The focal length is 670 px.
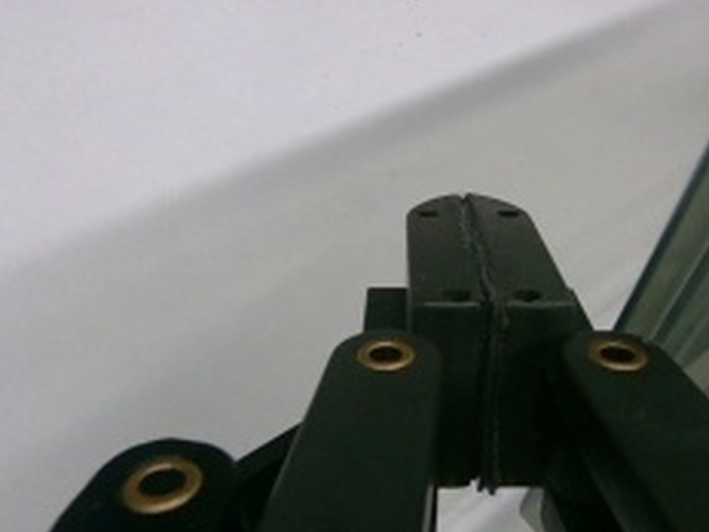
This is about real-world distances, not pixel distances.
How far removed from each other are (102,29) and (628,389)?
0.184 m

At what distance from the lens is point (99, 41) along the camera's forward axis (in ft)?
0.647

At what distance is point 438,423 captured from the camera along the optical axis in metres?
0.069

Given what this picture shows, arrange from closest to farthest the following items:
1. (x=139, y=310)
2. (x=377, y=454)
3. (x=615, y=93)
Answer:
(x=377, y=454)
(x=139, y=310)
(x=615, y=93)

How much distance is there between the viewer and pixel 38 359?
0.148 meters

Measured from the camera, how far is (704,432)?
62 millimetres

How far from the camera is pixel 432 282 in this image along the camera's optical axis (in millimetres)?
92

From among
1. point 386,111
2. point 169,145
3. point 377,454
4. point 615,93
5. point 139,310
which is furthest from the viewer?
point 615,93

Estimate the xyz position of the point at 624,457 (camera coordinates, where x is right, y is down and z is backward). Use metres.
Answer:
(0.026, 0.018, -0.060)

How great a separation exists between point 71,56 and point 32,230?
2.27 inches

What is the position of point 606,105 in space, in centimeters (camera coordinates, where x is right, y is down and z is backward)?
(8.7, -5.5, -22.3)

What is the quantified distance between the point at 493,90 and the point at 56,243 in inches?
5.43

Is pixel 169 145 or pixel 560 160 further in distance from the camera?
pixel 560 160

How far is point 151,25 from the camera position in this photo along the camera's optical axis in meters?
0.204

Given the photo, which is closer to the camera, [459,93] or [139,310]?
[139,310]

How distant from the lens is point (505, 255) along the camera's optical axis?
0.099 meters

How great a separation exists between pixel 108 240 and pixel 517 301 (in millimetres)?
113

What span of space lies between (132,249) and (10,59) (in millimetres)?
69

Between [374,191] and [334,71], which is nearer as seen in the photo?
[374,191]

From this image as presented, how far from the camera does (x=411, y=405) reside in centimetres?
7.0

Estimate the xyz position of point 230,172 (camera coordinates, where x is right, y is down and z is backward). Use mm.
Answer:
(-32, -25, -181)

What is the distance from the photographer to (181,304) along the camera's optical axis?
0.524ft

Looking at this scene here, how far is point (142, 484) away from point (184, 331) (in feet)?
0.310
